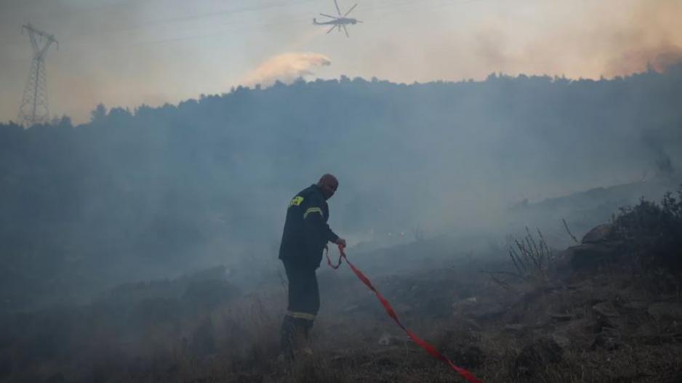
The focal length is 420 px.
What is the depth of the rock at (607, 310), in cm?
407.0
